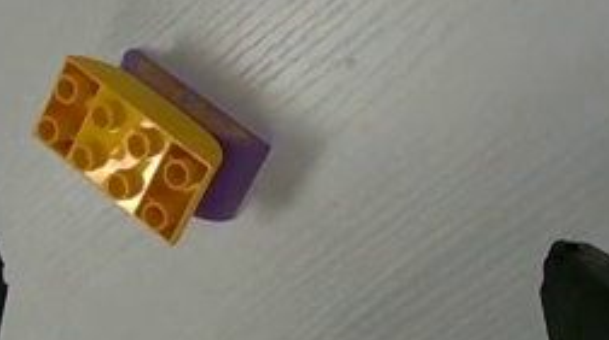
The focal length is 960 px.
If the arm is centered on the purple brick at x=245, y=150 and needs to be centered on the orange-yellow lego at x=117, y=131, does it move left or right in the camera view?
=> left
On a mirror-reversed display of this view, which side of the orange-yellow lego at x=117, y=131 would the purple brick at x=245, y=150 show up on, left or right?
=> left
